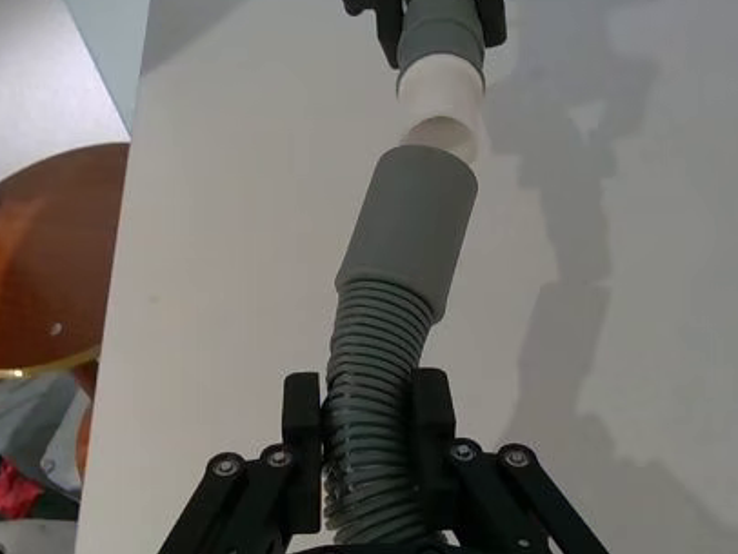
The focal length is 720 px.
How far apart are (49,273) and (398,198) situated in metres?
0.89

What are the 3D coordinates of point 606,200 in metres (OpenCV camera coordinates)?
(0.126, -0.040, 0.390)

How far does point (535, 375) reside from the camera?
0.33 meters

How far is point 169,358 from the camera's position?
37.0cm

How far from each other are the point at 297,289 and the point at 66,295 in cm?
64.5

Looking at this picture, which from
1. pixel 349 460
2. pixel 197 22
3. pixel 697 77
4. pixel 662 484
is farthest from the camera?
pixel 197 22

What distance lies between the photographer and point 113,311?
1.310 feet

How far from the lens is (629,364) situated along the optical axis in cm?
32.3

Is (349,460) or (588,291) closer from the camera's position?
(349,460)

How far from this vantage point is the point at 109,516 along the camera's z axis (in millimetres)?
314

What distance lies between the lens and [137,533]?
30.6cm

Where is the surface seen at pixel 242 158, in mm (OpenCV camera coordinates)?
(-83, -76, 468)

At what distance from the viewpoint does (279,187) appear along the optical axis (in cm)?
44.2

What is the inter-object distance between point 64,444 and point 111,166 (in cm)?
66.7

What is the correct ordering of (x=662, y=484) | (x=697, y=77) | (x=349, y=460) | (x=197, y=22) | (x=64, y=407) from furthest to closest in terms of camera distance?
1. (x=64, y=407)
2. (x=197, y=22)
3. (x=697, y=77)
4. (x=662, y=484)
5. (x=349, y=460)

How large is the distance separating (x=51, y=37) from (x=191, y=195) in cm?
226.7

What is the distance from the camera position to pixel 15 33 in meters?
2.47

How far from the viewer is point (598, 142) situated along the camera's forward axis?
0.42 m

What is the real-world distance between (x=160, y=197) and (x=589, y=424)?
29.7cm

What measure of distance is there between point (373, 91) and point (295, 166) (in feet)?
0.27

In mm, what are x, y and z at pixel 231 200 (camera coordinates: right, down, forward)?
(-85, -47, 443)

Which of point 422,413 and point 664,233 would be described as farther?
point 664,233

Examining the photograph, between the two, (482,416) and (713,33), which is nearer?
(482,416)
